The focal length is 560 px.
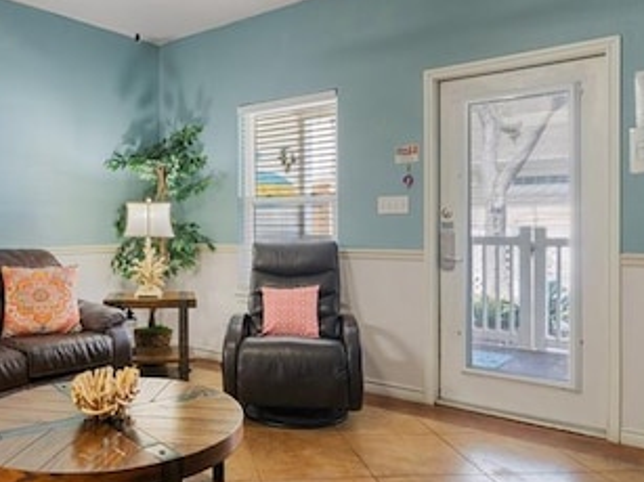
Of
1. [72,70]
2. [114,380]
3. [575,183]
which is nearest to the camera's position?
[114,380]

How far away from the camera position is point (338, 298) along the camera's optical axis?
369cm

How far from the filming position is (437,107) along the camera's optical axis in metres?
3.61

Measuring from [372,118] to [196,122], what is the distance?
61.3 inches

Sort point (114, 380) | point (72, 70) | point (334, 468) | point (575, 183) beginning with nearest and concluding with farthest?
point (114, 380) → point (334, 468) → point (575, 183) → point (72, 70)

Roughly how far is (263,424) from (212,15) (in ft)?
9.71

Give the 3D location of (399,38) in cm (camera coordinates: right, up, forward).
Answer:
(45, 129, 369)

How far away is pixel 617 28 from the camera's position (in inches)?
122

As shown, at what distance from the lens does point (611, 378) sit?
3.19 m

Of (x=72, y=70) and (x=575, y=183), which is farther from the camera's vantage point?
(x=72, y=70)

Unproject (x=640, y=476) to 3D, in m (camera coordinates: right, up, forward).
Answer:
(1.35, -1.03, 2.79)

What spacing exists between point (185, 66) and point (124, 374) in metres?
3.47

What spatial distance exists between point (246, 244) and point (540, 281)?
2.03 meters

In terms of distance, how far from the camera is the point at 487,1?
3.41 metres

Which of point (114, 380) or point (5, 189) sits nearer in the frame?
point (114, 380)

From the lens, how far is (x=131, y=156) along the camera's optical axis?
4259mm

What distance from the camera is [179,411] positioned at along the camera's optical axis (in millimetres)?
1830

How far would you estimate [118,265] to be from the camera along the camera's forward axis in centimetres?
434

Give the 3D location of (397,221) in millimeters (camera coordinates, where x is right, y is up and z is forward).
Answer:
(438, 132, 3732)

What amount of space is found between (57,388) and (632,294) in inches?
109

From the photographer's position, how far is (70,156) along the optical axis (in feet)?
13.2

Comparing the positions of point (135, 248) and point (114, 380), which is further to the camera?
point (135, 248)

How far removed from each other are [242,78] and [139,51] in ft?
3.39
